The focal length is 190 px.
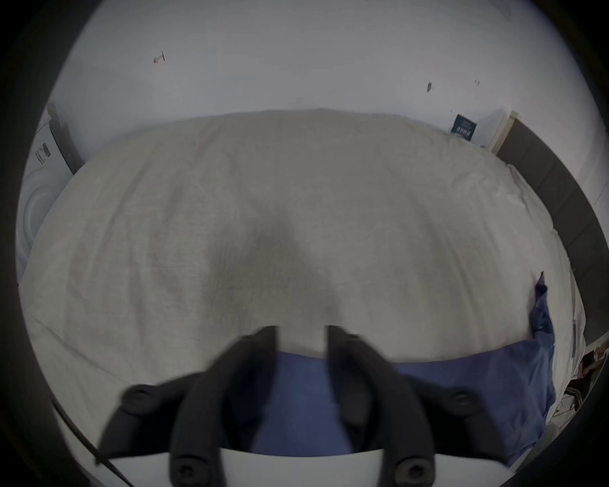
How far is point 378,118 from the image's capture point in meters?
0.498

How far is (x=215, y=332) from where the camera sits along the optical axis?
0.453 ft

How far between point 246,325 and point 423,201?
301mm

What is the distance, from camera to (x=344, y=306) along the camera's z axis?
162 millimetres

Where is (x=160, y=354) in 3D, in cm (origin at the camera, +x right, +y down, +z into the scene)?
(-13.0, 10.1, 11.7)

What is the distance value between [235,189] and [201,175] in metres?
0.079

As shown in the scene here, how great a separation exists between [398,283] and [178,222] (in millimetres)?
265

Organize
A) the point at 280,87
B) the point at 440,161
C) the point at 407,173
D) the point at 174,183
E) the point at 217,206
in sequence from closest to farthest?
the point at 217,206
the point at 174,183
the point at 407,173
the point at 440,161
the point at 280,87

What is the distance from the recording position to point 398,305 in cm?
16.5

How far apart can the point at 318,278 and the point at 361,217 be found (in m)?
0.101

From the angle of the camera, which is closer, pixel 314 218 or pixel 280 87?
pixel 314 218

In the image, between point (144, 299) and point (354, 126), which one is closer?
point (144, 299)

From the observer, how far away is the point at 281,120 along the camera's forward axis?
41.1 cm

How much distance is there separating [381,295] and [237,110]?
2.223 ft

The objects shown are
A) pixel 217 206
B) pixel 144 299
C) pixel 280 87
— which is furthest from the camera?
pixel 280 87

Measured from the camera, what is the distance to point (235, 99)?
47.5 centimetres

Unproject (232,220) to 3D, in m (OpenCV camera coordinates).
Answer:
(-0.084, -0.027, 0.208)

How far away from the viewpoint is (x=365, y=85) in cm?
47.7

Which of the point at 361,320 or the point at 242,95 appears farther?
the point at 242,95

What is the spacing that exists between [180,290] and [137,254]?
0.294ft

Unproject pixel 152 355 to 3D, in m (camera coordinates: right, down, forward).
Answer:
(-0.140, 0.103, 0.114)

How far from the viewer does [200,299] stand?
6.01 inches

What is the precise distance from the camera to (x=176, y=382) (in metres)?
0.052
